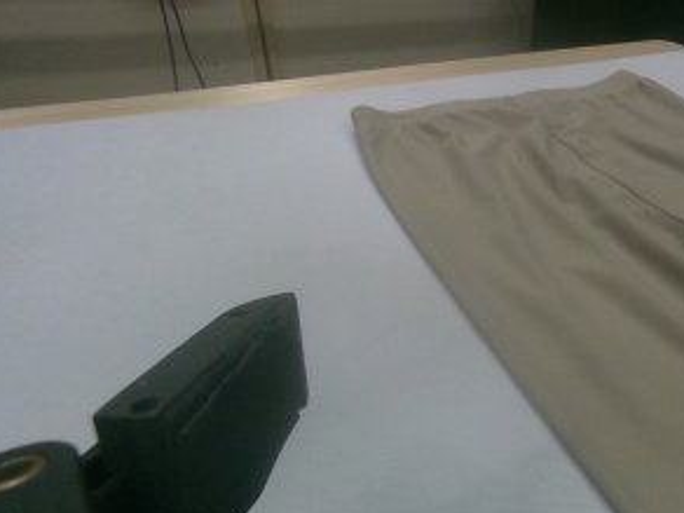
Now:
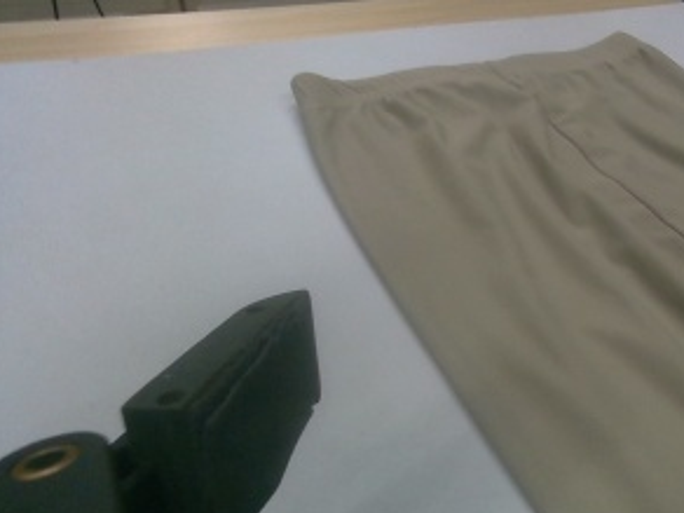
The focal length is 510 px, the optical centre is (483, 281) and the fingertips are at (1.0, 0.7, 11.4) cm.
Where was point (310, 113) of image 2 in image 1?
[362, 133]
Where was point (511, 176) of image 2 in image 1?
[516, 171]
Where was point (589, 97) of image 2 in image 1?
[589, 117]
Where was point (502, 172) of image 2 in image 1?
[509, 168]
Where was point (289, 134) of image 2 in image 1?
[346, 149]
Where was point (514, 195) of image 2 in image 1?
[516, 182]
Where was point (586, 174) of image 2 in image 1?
[579, 169]
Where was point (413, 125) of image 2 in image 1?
[440, 138]
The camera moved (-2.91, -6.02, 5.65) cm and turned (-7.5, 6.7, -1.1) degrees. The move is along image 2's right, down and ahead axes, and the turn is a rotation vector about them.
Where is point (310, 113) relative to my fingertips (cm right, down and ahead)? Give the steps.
Same point in image 1: (362, 133)
Lens distortion: small
Without the rotation = (362, 133) rotated by (7.5, -6.7, 1.1) degrees = (293, 47)
Disparity in y = 47 - 113 = -66 px
Pixels from centre = 47 - 281 = -234 px
Depth = (focal length × move down - pixels from centre × move ahead) / disparity = (510 × (-6.02) - (-234) × 5.65) / (-66) = (-3070.2 - (-1322.1)) / (-66) = -1748.1 / (-66) = 26.5 cm
Right of the camera = (x - centre x) × depth / focal length = (310 - 483) × 26.5 / 510 = -9.0 cm
Down from the camera = (y - centre y) × depth / focal length = (113 - 281) × 26.5 / 510 = -8.7 cm
From the fingertips = (right, down, depth) - fingertips = (-9.0, -8.7, 26.5) - (1.0, 0.7, 11.4) = (-10.0, -9.4, 15.1) cm
Is that point where the fingertips would close? no
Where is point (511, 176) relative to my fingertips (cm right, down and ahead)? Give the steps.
Same point in image 1: (516, 171)
Lens distortion: small
Without the rotation = (516, 171) rotated by (7.5, -6.7, 1.1) degrees = (459, 99)
Disparity in y = 99 - 176 = -77 px
Pixels from centre = 99 - 281 = -182 px
Depth = (focal length × move down - pixels from centre × move ahead) / disparity = (510 × (-6.02) - (-182) × 5.65) / (-77) = (-3070.2 - (-1028.3)) / (-77) = -2041.9 / (-77) = 26.5 cm
Right of the camera = (x - centre x) × depth / focal length = (511 - 483) × 26.5 / 510 = 1.5 cm
Down from the camera = (y - centre y) × depth / focal length = (176 - 281) × 26.5 / 510 = -5.5 cm
From the fingertips = (right, down, depth) - fingertips = (1.5, -5.5, 26.5) - (1.0, 0.7, 11.4) = (0.5, -6.2, 15.1) cm
Is that point where the fingertips would close? no
